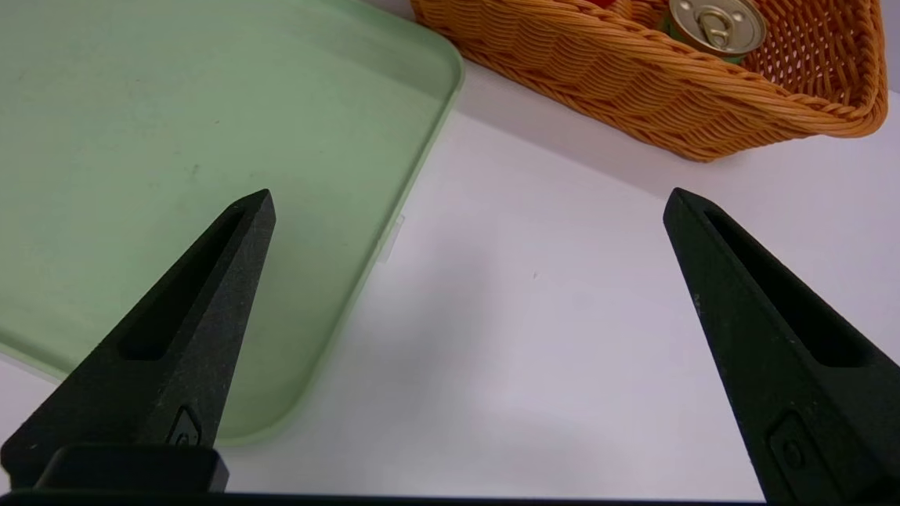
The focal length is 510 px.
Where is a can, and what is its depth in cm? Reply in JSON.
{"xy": [713, 21], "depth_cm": 33.2}
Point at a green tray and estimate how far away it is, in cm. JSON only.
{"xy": [157, 80], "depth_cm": 29.1}
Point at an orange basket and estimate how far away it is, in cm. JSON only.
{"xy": [703, 107], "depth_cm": 28.1}
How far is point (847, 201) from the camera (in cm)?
34.9
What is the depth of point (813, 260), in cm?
31.8
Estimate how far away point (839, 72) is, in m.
0.288
